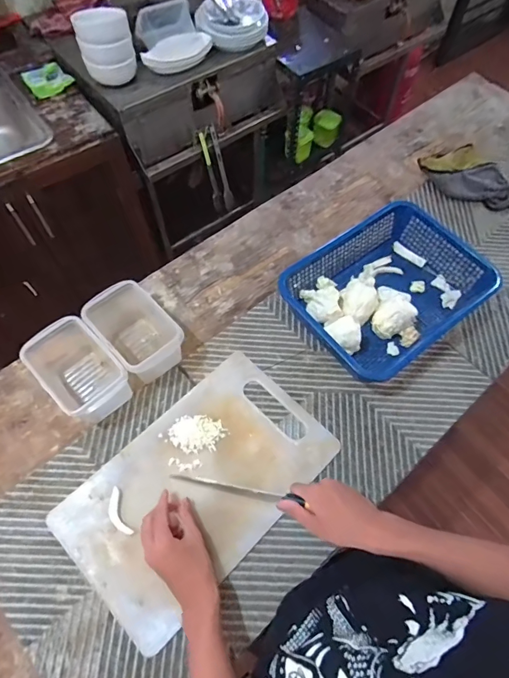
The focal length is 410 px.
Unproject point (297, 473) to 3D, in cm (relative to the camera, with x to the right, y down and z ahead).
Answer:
(6.9, 21.5, 63.3)

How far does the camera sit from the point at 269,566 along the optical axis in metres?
0.577

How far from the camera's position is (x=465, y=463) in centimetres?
157.3

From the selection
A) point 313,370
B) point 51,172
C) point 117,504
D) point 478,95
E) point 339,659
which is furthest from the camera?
point 51,172

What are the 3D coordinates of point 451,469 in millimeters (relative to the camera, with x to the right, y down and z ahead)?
(787, 524, 1562)

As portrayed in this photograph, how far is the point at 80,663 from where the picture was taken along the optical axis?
521 millimetres

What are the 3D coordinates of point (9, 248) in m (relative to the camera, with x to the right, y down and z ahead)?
(-0.742, -0.272, 1.280)

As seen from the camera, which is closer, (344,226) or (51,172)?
(344,226)

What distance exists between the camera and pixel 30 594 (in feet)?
1.835

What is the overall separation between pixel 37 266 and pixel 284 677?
1346 millimetres

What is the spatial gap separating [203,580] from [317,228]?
2.291 feet

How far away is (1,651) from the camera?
0.532 metres

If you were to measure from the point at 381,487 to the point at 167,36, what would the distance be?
1303 mm

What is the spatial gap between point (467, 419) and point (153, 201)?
150.9 cm

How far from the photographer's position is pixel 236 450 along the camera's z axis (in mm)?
656

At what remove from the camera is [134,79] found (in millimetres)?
1244

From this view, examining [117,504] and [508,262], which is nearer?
[117,504]

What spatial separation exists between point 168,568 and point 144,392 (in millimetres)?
289

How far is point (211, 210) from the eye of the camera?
162.9 centimetres

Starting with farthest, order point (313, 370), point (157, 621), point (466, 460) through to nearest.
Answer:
point (466, 460)
point (313, 370)
point (157, 621)

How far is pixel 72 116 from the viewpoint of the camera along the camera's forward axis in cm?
119.6

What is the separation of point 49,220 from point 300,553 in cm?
118.0

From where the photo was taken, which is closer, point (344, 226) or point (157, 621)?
point (157, 621)
